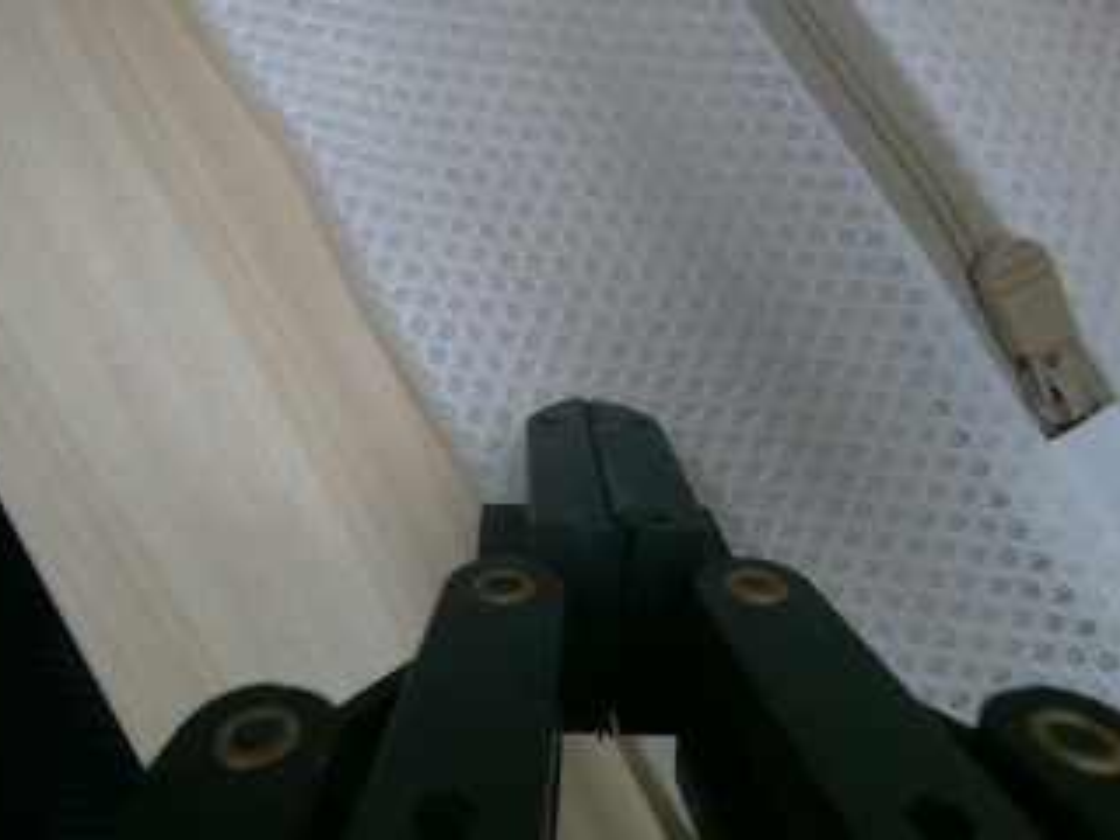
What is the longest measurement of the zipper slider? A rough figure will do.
3 centimetres
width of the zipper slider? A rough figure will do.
1 centimetre
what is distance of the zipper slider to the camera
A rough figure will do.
11 centimetres
